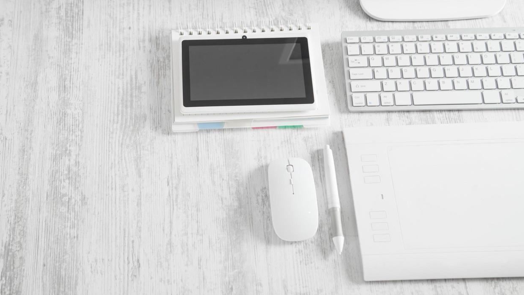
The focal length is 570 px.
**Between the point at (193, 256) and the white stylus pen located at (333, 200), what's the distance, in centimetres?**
Roughly 18.9 centimetres.

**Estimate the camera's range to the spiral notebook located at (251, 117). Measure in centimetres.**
Around 75.9 centimetres.

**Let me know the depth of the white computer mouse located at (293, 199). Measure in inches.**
27.7 inches.

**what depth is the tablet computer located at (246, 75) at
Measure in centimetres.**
Roughly 76.4 centimetres from the viewpoint.

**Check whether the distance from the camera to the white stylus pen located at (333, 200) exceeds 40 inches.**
nope

